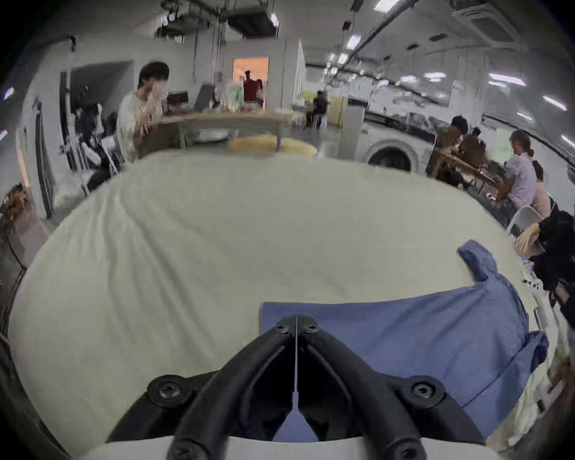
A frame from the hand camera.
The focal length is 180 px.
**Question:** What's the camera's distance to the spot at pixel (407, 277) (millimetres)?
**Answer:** I'd say 262 millimetres.

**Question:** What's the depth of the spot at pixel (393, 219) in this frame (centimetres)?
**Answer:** I'd estimate 40.2 centimetres.

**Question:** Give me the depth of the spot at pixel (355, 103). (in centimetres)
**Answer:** Maybe 551.5 centimetres.

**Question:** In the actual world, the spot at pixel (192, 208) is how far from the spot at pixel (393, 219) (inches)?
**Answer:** About 18.7 inches, straight-line.

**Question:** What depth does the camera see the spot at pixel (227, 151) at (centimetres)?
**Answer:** About 74.0 centimetres.

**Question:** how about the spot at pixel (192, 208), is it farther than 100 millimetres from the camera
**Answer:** Yes.

